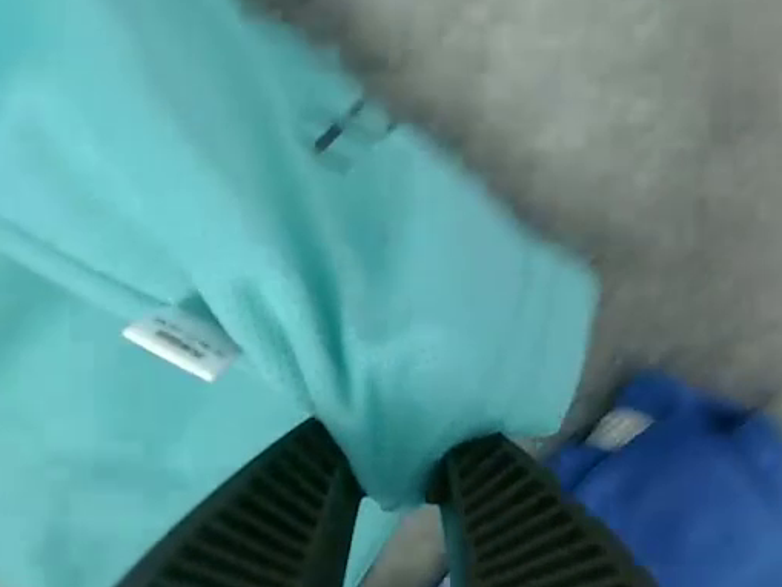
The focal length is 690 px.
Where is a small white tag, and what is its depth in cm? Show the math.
Pixel: (624, 424)
Endpoints: (595, 445), (640, 411)
Size in the image = √((640 - 595)² + (445 - 411)²) = 56 px
Actual size ≈ 1.7 cm
Distance from the camera = focal length · actual size / size in the image = 690 · 1.7 / 56 = 20.9 cm
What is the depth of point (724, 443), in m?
0.204
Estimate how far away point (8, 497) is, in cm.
17.9
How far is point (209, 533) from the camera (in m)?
0.090
